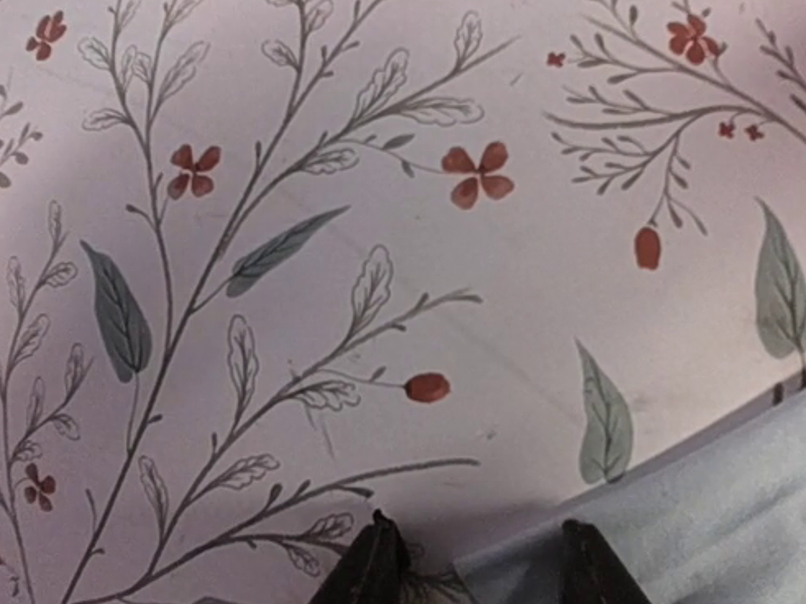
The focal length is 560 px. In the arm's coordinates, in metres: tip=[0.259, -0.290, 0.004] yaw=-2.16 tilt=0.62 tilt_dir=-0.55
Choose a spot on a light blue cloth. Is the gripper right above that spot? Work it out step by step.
Light blue cloth: at (780, 544)
Spot straight below the gripper: (479, 545)
Error right in the picture ~ 0.061 m
Error up in the picture ~ -0.005 m
Picture right, in the arm's axes = (cos(yaw), sin(yaw)) = (cos(-2.16), sin(-2.16)) = (-0.556, -0.831)
Picture up, in the arm's axes = (-sin(yaw), cos(yaw)) = (0.831, -0.556)
Move = error right * picture right + error up * picture up = 0.061 * (-0.556, -0.831) + (-0.005) * (0.831, -0.556) = (-0.038, -0.048) m
Target = tip + move = (0.259, -0.290) + (-0.038, -0.048) = (0.221, -0.338) m
Distance to move = sqrt((-0.038)**2 + (-0.048)**2) = 0.061 m
Lined up (within 0.02 m)? 0.061 >= 0.02, so no
